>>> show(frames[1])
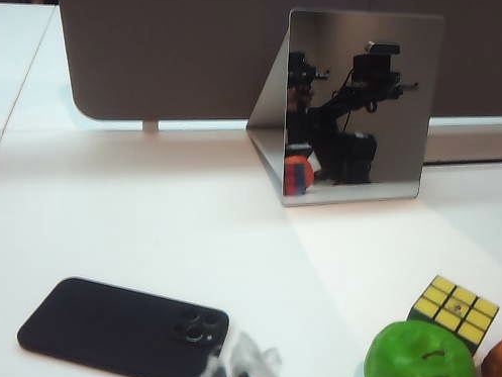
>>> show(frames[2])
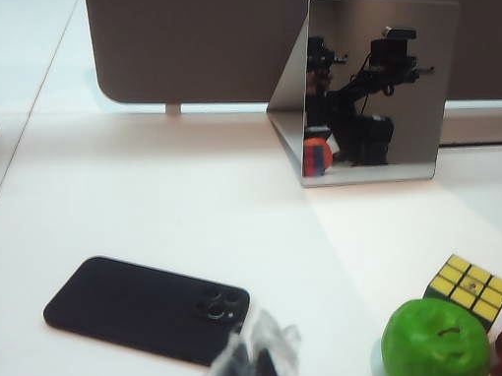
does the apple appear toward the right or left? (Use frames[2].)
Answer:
right
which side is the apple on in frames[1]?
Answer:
right
